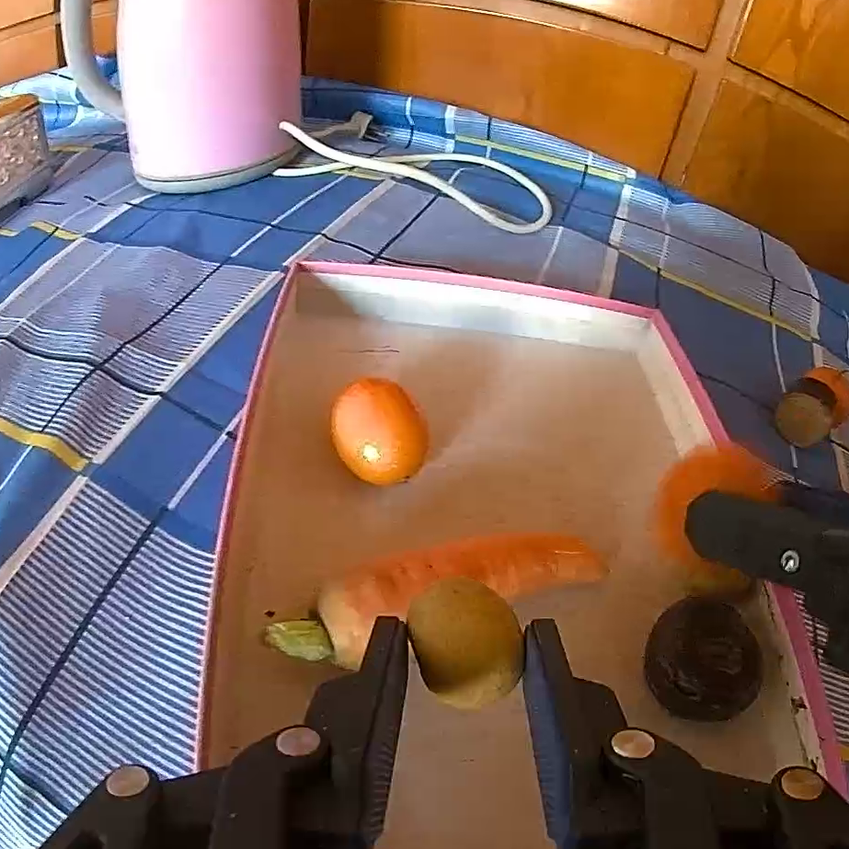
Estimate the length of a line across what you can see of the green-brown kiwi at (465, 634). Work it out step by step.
Real span ≈ 2.8 cm
Edges: (447, 579), (488, 702)
Apparent span = √((488 - 447)² + (702 - 579)²) = 130 px
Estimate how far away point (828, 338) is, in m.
0.369
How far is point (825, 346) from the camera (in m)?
0.364
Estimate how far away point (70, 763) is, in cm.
12.9
